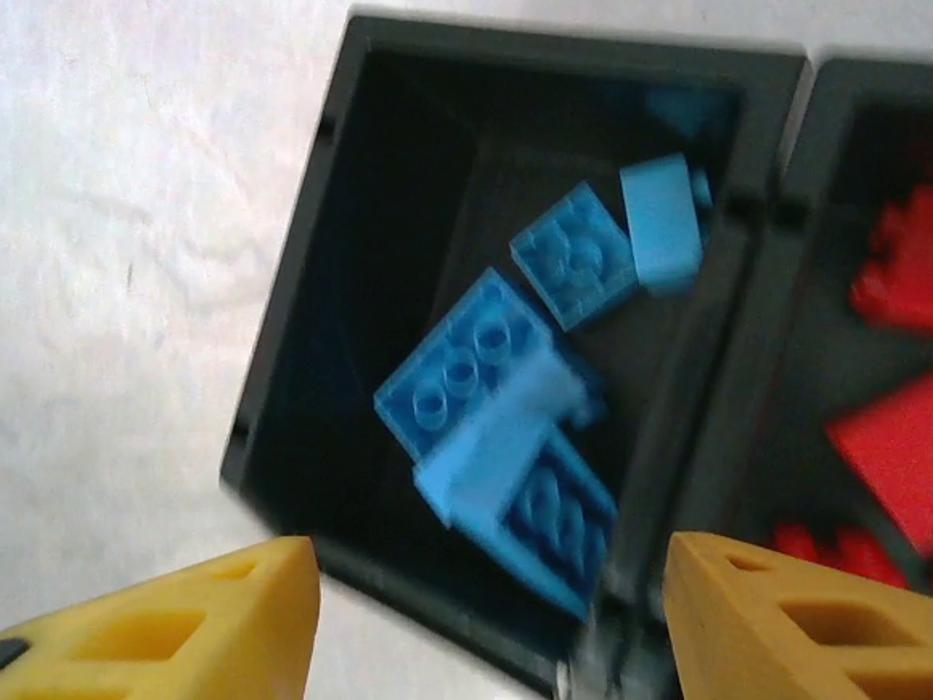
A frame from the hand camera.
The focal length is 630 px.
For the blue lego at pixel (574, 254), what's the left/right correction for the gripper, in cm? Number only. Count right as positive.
2.9

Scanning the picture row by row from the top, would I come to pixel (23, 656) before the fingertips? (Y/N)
N.

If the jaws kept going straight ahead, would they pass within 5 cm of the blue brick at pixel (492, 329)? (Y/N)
Y.

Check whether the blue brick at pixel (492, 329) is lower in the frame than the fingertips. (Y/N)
N.

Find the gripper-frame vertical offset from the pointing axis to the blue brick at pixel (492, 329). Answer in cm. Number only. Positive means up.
-2.0

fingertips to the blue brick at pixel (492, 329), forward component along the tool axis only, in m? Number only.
0.123

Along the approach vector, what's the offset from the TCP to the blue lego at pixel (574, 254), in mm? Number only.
128

